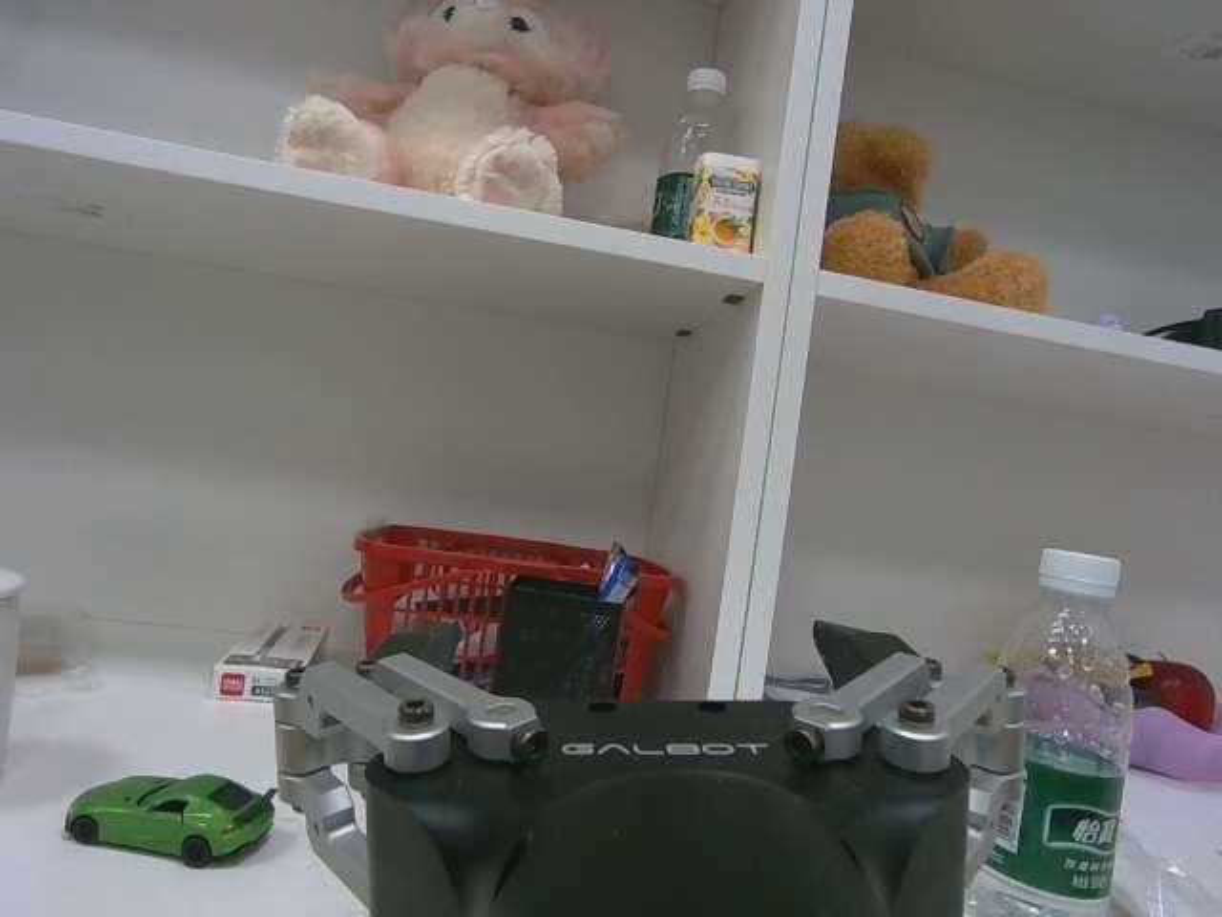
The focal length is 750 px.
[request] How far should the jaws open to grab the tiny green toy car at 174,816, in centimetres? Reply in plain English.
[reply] The estimated width of the tiny green toy car at 174,816 is 3.3 centimetres.
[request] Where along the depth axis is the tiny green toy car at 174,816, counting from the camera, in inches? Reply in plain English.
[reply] Measured from the camera, the tiny green toy car at 174,816 is 12.1 inches away.
